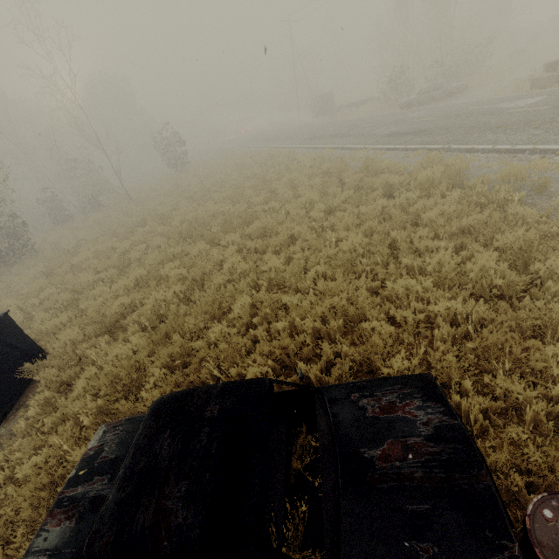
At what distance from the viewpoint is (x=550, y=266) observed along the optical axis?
4117 millimetres

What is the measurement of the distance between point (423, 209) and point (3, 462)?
370 inches

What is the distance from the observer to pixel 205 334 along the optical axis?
19.1ft

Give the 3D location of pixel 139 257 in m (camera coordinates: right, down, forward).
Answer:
(-5.45, -0.87, 10.88)

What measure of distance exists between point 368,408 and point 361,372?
1.46 metres

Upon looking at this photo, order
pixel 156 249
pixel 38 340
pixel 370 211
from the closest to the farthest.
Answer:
pixel 370 211 → pixel 38 340 → pixel 156 249

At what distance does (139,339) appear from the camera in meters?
5.89

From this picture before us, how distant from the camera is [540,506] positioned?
6.14ft

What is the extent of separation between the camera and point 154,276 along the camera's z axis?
831 cm

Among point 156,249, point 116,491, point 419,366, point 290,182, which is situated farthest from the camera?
point 290,182

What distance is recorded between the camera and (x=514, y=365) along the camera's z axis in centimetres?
316

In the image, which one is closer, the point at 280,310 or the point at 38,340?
the point at 280,310

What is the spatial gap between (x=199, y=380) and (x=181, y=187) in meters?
20.2

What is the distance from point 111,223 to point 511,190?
65.3 ft

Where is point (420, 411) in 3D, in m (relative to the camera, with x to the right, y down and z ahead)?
(1.28, 1.20, 2.54)

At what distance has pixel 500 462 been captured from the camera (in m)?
2.41

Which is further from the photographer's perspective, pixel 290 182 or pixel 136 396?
pixel 290 182

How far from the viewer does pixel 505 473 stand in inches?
99.3

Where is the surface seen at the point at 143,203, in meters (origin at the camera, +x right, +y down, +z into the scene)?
(-10.11, -5.69, 20.80)

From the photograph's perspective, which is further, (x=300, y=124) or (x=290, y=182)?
(x=300, y=124)

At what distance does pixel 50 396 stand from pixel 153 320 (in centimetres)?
230

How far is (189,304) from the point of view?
726cm

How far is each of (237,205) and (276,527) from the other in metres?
11.0
